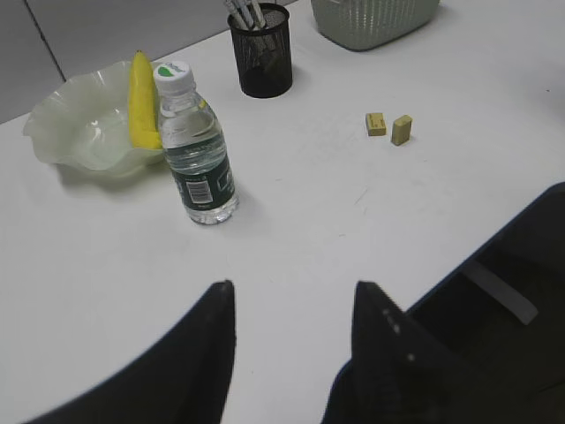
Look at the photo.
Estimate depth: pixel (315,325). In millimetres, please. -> 378
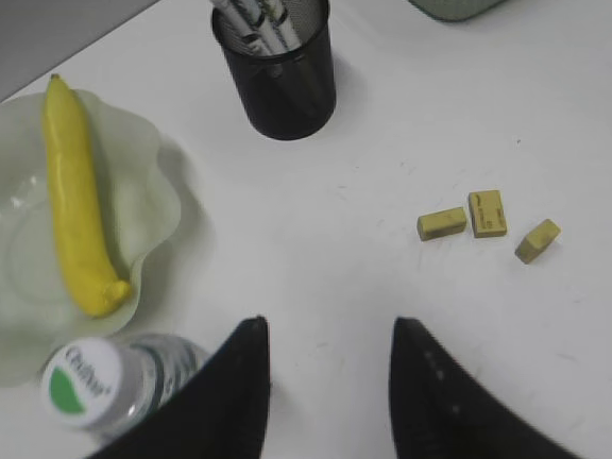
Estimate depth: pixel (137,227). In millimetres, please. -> 409
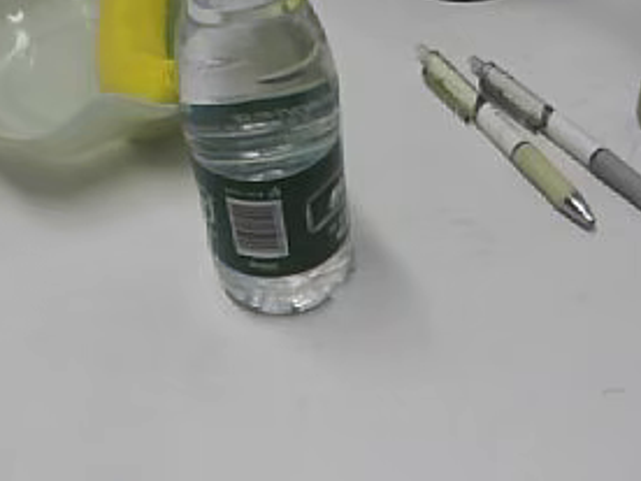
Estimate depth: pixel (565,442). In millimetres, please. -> 415
